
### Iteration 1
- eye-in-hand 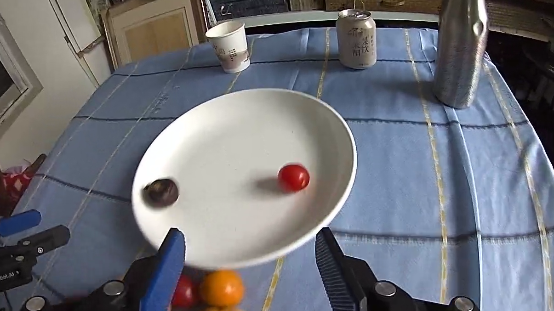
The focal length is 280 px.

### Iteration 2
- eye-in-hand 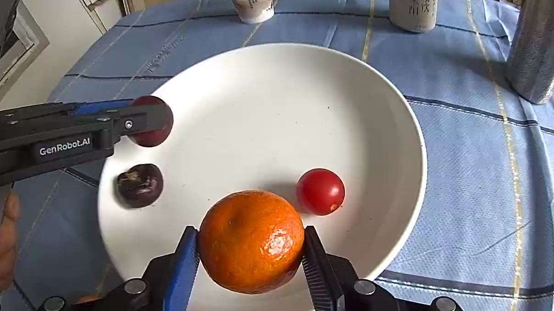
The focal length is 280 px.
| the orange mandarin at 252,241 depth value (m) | 0.099 |
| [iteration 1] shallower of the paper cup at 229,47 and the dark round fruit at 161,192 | dark round fruit |
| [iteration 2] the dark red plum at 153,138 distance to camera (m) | 0.202 |
